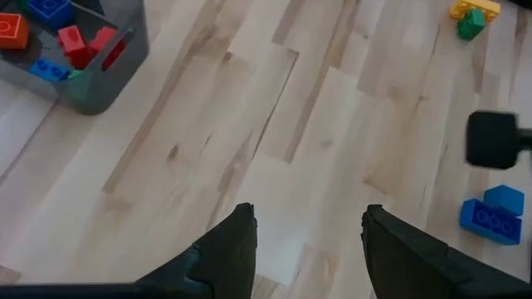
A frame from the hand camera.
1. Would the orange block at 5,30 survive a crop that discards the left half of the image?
no
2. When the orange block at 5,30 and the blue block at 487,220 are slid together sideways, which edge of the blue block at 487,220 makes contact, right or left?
left
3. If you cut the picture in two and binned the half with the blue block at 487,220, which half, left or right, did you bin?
right
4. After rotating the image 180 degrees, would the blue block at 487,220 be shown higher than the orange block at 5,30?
yes
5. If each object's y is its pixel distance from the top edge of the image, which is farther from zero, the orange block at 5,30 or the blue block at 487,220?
the blue block
